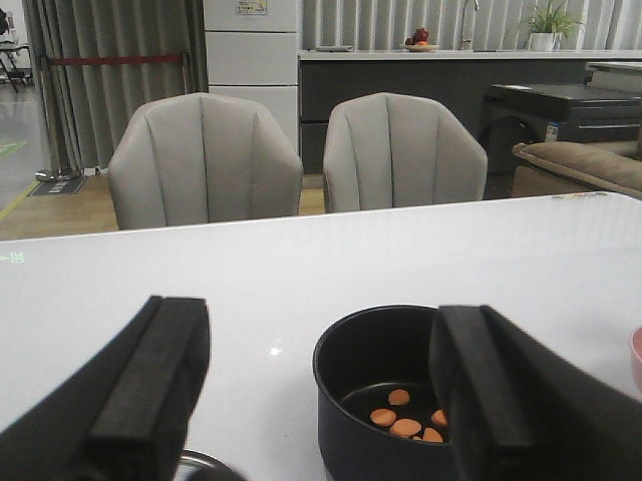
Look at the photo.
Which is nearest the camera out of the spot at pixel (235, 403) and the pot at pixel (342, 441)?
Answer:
Between the spot at pixel (235, 403) and the pot at pixel (342, 441), the one closer to the camera is the pot at pixel (342, 441).
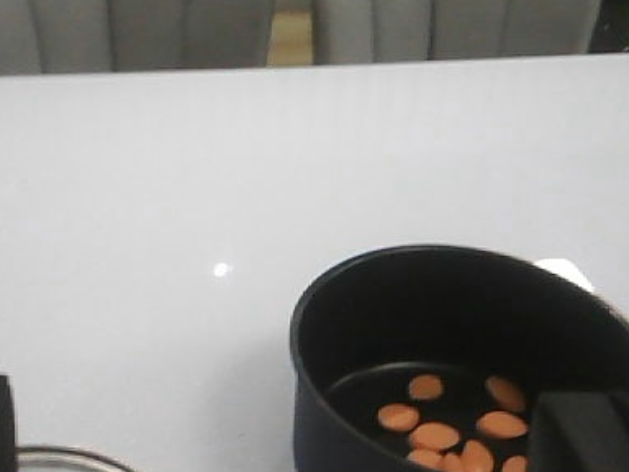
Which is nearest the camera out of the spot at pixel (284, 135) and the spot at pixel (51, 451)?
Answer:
Between the spot at pixel (284, 135) and the spot at pixel (51, 451), the one closer to the camera is the spot at pixel (51, 451).
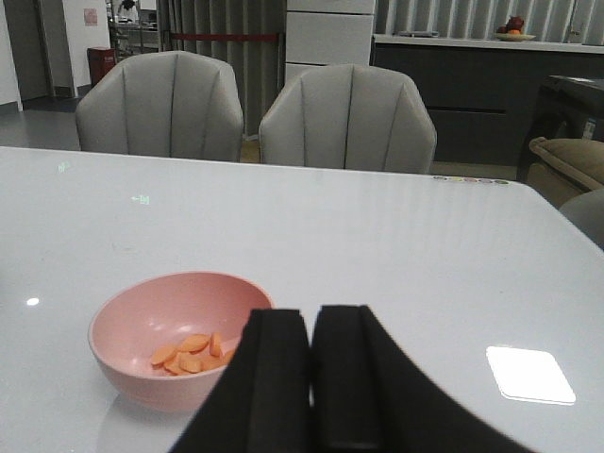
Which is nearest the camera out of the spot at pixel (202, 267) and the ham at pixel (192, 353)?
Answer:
Between the spot at pixel (202, 267) and the ham at pixel (192, 353), the one closer to the camera is the ham at pixel (192, 353).
